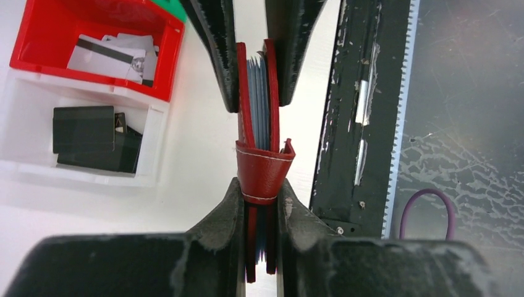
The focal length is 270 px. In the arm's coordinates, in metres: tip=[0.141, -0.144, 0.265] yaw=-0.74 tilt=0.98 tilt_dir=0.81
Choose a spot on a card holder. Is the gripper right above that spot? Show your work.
Card holder: at (262, 170)
Spot straight below the gripper: (262, 182)
Error right in the image ≈ 0.000 m
Error up in the image ≈ 0.006 m
Image right, in the arm's axes = (cos(yaw), sin(yaw)) = (cos(-0.74), sin(-0.74)) = (0.738, -0.674)
Image up, in the arm's axes = (-sin(yaw), cos(yaw)) = (0.674, 0.738)
Move = error right × image right + error up × image up = 0.000 × (0.738, -0.674) + 0.006 × (0.674, 0.738) = (0.004, 0.004) m
Goal = tip + move = (0.141, -0.144) + (0.004, 0.004) = (0.145, -0.140) m
Length of the move = √(0.004² + 0.004²) = 0.006 m
Lined up (within 0.02 m)? 0.006 < 0.02, so yes
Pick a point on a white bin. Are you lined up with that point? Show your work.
White bin: at (25, 93)
Spot straight below the gripper: (262, 182)
Error right in the image ≈ -0.297 m
Error up in the image ≈ 0.108 m
Image right, in the arm's axes = (cos(yaw), sin(yaw)) = (cos(-0.74), sin(-0.74)) = (0.738, -0.674)
Image up, in the arm's axes = (-sin(yaw), cos(yaw)) = (0.674, 0.738)
Move = error right × image right + error up × image up = -0.297 × (0.738, -0.674) + 0.108 × (0.674, 0.738) = (-0.146, 0.280) m
Goal = tip + move = (0.141, -0.144) + (-0.146, 0.280) = (-0.005, 0.136) m
Length of the move = √((-0.146)² + 0.280²) = 0.316 m
Lined up (within 0.02 m)? 0.316 ≥ 0.02, so no
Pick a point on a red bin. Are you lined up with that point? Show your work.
Red bin: at (38, 25)
Spot straight below the gripper: (262, 182)
Error right in the image ≈ -0.282 m
Error up in the image ≈ 0.195 m
Image right, in the arm's axes = (cos(yaw), sin(yaw)) = (cos(-0.74), sin(-0.74)) = (0.738, -0.674)
Image up, in the arm's axes = (-sin(yaw), cos(yaw)) = (0.674, 0.738)
Move = error right × image right + error up × image up = -0.282 × (0.738, -0.674) + 0.195 × (0.674, 0.738) = (-0.077, 0.334) m
Goal = tip + move = (0.141, -0.144) + (-0.077, 0.334) = (0.064, 0.190) m
Length of the move = √((-0.077)² + 0.334²) = 0.343 m
Lined up (within 0.02 m)? 0.343 ≥ 0.02, so no
